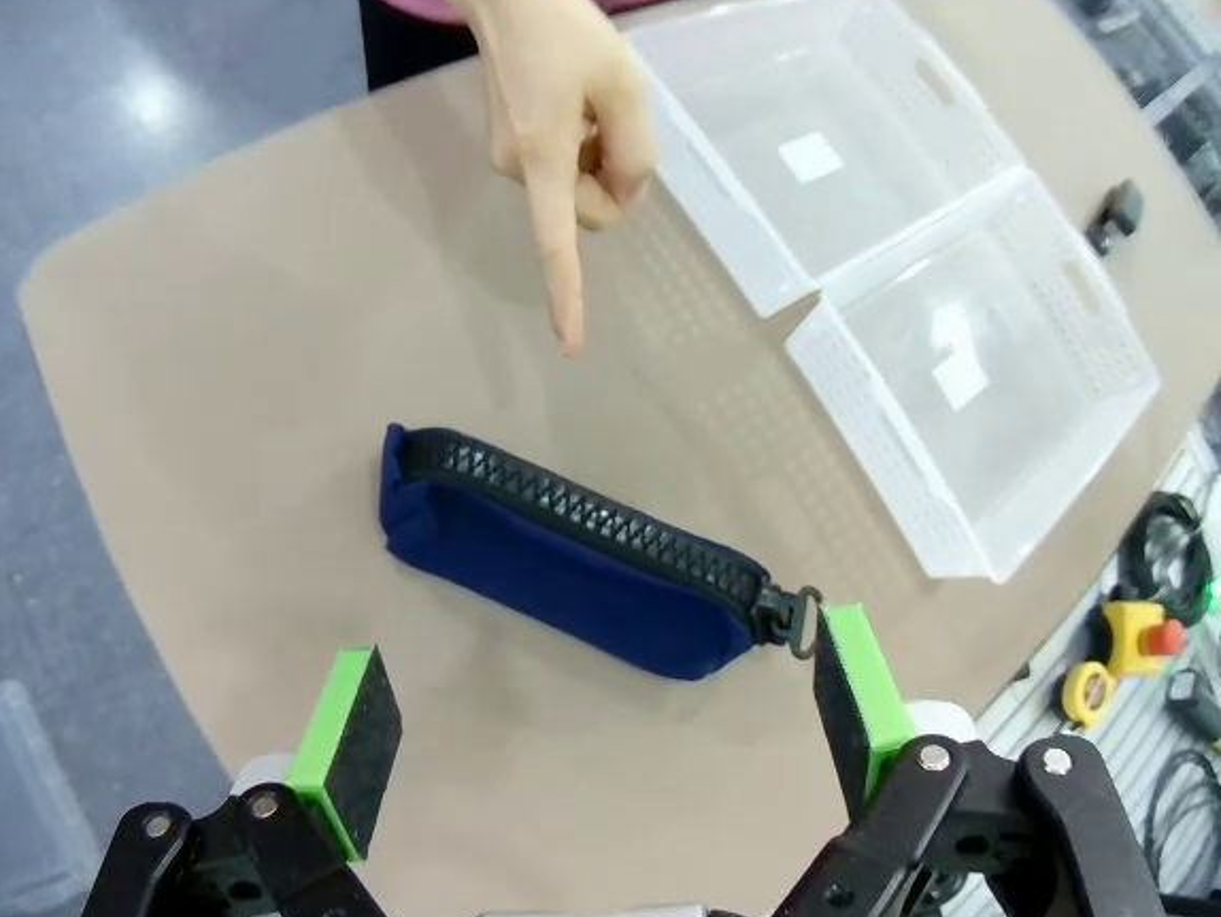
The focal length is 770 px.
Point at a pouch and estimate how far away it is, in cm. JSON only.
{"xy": [575, 579], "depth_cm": 41.5}
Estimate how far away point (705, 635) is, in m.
0.40
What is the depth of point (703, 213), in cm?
50.5
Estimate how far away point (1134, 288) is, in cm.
62.8
